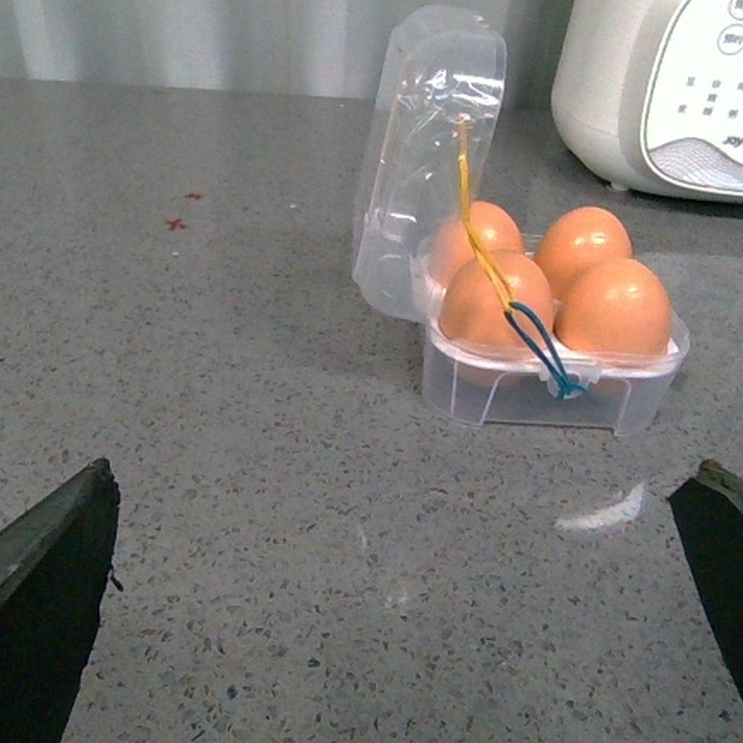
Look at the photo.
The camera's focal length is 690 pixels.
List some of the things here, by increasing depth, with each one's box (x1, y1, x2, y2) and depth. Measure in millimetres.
brown egg: [554, 259, 673, 355], 243 mm
brown egg: [438, 251, 554, 357], 246 mm
brown egg: [429, 201, 525, 287], 277 mm
brown egg: [534, 206, 633, 299], 279 mm

